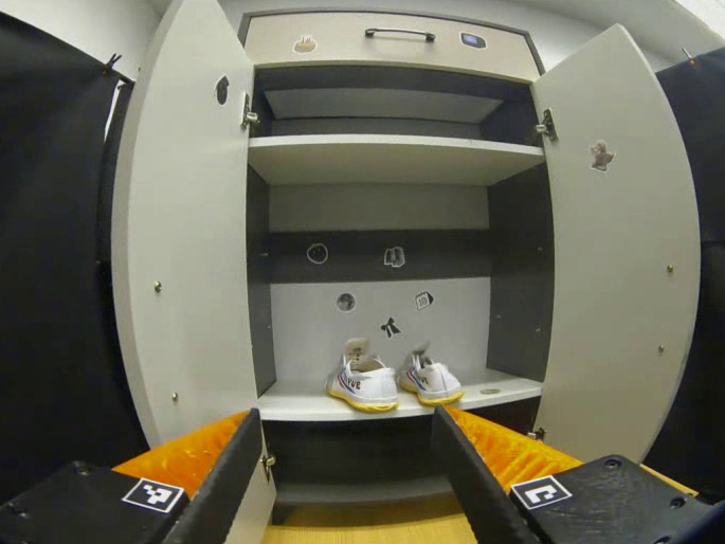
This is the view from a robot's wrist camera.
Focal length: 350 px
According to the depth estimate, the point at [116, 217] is 16.7 cm from the camera.
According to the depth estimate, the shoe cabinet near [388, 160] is 53.5 cm from the camera.
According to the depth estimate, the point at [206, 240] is 29.8 cm from the camera.
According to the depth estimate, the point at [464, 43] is 42.6 cm from the camera.
